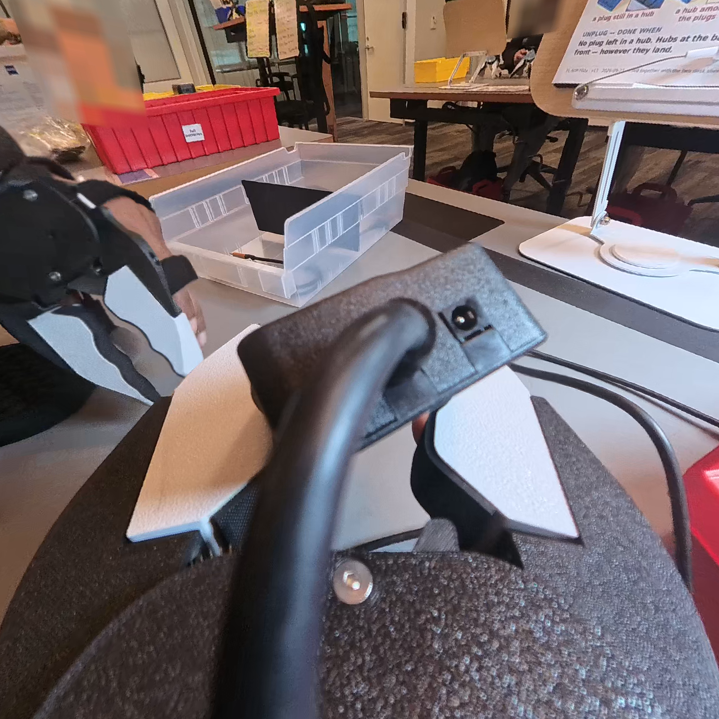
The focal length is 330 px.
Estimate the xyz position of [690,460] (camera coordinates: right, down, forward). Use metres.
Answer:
(0.208, 0.063, 0.219)

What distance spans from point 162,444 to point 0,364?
14.60 inches

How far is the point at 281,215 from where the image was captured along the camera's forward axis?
0.470 meters

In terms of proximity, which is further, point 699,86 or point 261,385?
point 699,86

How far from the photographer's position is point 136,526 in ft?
0.199

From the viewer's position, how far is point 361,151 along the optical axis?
1.618 ft

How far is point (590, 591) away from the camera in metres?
0.054

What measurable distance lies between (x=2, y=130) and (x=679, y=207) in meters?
2.216

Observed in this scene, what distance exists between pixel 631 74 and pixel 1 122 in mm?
1550

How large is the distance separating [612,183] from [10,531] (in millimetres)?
2210

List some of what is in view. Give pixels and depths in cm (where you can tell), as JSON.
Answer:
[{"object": "white stand", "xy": [644, 259], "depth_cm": 37.1}, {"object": "red bin", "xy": [196, 129], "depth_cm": 70.0}, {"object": "clear plastic bin", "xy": [295, 215]}]

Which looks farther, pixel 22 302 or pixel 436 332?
pixel 22 302

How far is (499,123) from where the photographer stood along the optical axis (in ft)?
5.015

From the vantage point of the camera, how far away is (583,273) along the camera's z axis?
372 mm

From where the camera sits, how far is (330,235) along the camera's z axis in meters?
0.363

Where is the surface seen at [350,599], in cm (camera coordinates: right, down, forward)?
(-0.2, 3.5, 5.1)

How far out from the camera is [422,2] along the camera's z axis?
12.449 feet

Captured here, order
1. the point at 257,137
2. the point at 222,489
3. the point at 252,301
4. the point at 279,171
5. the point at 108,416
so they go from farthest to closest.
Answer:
1. the point at 257,137
2. the point at 279,171
3. the point at 252,301
4. the point at 108,416
5. the point at 222,489
